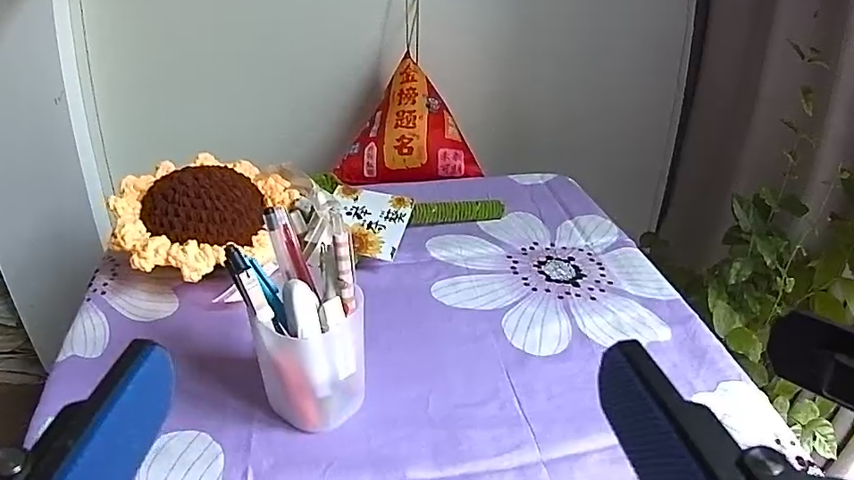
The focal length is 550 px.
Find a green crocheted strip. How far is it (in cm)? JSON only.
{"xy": [462, 211], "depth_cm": 61.1}
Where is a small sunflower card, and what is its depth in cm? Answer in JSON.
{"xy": [380, 223], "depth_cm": 56.3}
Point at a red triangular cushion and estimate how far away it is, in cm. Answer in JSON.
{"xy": [408, 138], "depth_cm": 74.4}
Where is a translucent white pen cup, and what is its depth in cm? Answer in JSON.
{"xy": [312, 370], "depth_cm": 32.8}
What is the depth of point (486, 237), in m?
0.586
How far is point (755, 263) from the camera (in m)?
0.616
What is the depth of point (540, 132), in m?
0.935
